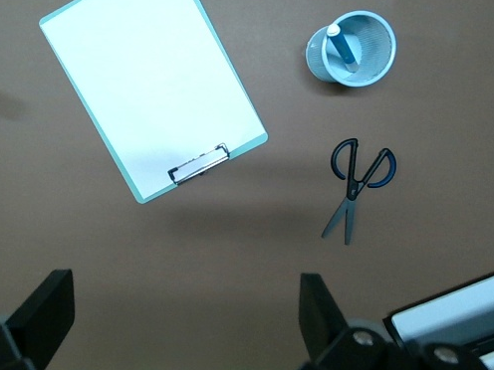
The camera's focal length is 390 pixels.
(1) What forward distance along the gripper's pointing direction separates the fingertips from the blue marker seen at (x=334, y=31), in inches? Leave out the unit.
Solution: 11.5
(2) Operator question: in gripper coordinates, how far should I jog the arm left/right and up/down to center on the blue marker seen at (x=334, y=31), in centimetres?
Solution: 14.9 to the right, then 15.3 up
